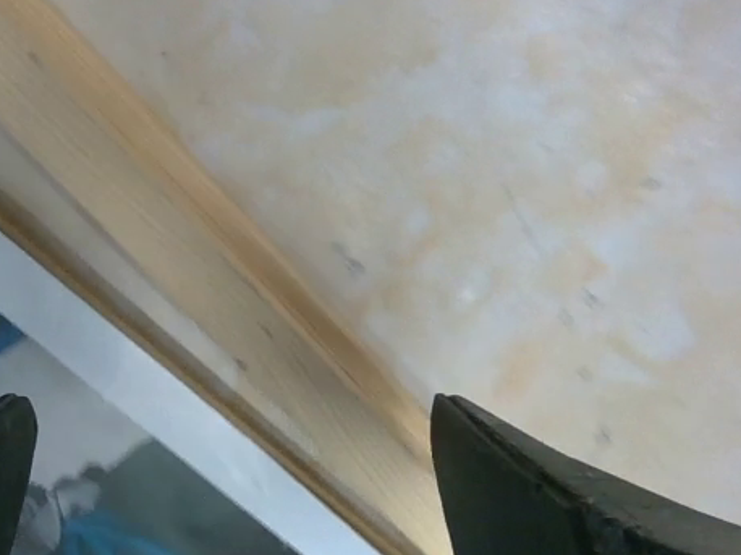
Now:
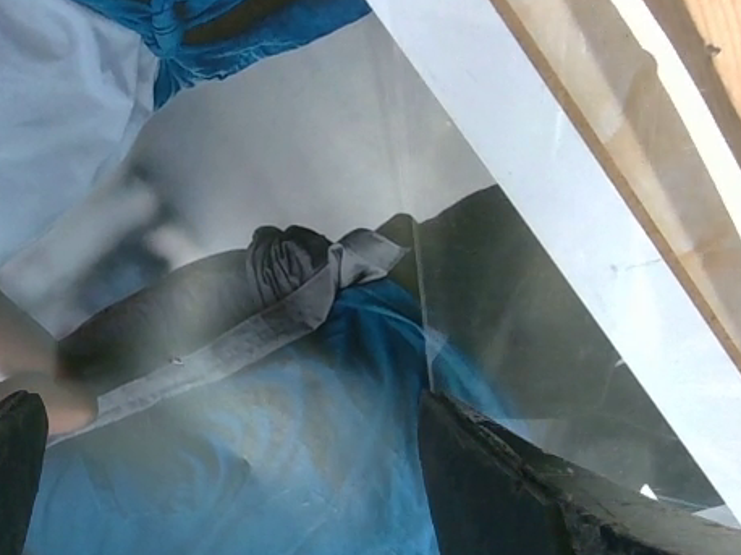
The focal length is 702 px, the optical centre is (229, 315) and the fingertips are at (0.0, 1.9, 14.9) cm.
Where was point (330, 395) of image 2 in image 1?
out of view
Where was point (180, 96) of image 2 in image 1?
out of view
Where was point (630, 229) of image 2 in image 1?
[255, 451]
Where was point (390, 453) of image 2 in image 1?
out of view
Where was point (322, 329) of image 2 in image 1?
[59, 548]
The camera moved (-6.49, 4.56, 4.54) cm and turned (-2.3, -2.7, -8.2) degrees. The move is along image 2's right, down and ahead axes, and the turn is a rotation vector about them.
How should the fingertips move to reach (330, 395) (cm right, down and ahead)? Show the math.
In image 1: out of view, so can't triangulate
Depth by eye: about 15.4 cm
Right of the camera = (x - centre x) * depth / focal length = (330 - 229) * 15.4 / 702 = 2.2 cm
Down from the camera = (y - centre y) * depth / focal length = (395 - 315) * 15.4 / 702 = 1.8 cm
From the fingertips = (right, down, depth) - fingertips = (2.2, 1.8, 15.4) - (0.0, 1.9, 14.9) = (2.2, -0.1, 0.5) cm
Would closing now pinch that exact spot? maybe
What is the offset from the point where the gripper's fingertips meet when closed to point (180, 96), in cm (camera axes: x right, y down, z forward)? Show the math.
In image 1: out of view, so can't triangulate
Depth by eye: about 13.3 cm
Right of the camera = (x - centre x) * depth / focal length = (180 - 229) * 13.3 / 702 = -0.9 cm
Down from the camera = (y - centre y) * depth / focal length = (96 - 315) * 13.3 / 702 = -4.1 cm
From the fingertips = (right, down, depth) - fingertips = (-0.9, -4.1, 13.3) - (0.0, 1.9, 14.9) = (-0.9, -6.0, -1.6) cm
Would closing now pinch that exact spot? no
